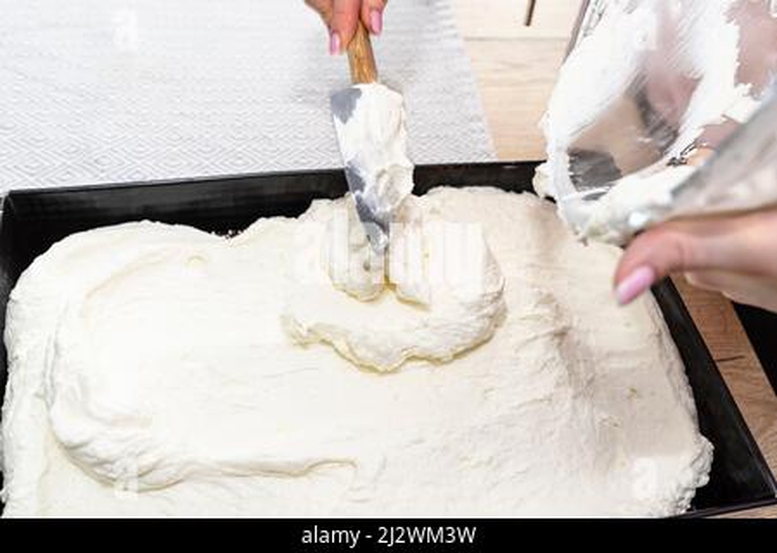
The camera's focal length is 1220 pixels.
Q: Camera-to-pixel (520, 194) range?
A: 80.9 centimeters
Q: I need to know: is the wooden spatula handle nearer the camera than pixel (135, 147) is? True or false?
A: true
Q: depth from camera for the spatula
A: 70.5 centimeters
Q: Is the metal spatula blade more than 30 centimeters from where the picture was taken? True or false?
A: true
